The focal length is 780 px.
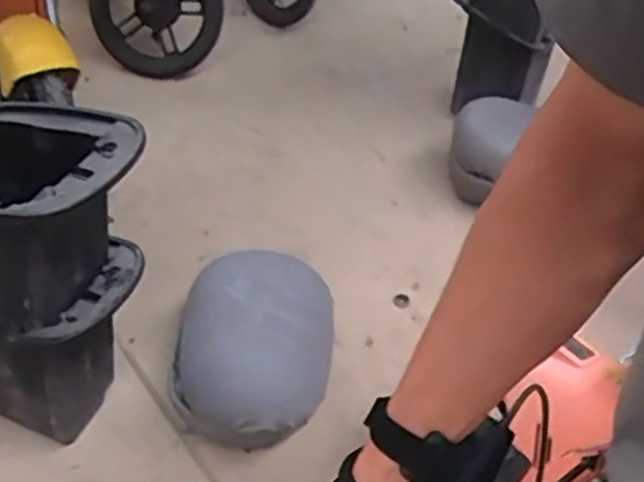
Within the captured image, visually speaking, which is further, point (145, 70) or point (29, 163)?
point (145, 70)

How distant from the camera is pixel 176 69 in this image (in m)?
2.27

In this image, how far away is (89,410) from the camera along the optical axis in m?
1.41

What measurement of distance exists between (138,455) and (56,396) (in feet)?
0.64

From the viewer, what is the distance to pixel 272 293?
1.46 m

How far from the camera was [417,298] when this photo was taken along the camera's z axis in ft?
5.66

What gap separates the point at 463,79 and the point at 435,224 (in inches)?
14.94

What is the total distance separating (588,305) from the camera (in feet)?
1.49

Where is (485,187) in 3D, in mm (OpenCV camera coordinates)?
(390, -126, 1896)

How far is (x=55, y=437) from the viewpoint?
1.37 metres

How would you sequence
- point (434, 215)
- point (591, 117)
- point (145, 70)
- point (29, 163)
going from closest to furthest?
point (591, 117) → point (29, 163) → point (434, 215) → point (145, 70)

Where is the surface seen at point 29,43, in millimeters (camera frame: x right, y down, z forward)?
(-607, -408, 1619)

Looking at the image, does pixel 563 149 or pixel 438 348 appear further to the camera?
pixel 438 348

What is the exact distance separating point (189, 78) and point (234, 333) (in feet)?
3.67

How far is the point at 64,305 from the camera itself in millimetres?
1166

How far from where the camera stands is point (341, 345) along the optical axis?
5.400 feet

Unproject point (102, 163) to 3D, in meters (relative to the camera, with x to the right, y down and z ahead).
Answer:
(-0.286, -0.100, 1.016)

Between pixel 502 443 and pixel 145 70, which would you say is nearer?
pixel 502 443

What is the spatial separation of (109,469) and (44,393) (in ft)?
0.63

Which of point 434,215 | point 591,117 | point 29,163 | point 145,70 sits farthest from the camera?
point 145,70

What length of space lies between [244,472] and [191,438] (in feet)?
0.41

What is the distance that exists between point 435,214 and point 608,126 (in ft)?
5.29

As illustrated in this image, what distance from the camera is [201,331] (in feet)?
4.50
